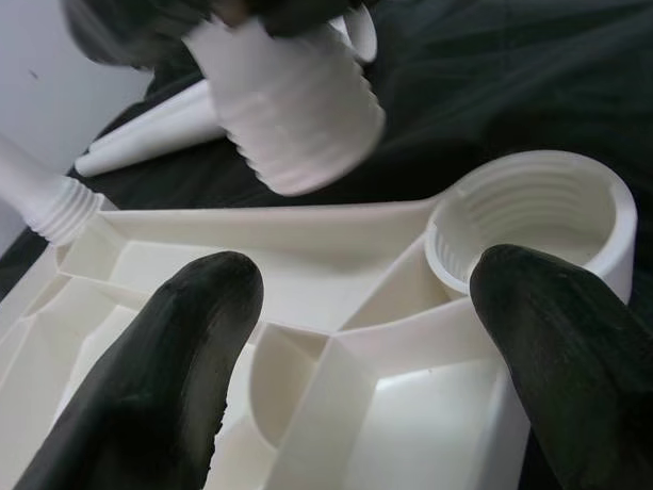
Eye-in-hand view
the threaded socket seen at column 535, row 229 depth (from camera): 131 mm
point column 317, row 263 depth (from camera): 181 mm
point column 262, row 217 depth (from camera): 189 mm
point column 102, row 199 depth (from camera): 338 mm
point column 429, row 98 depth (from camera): 223 mm
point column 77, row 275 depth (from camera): 246 mm
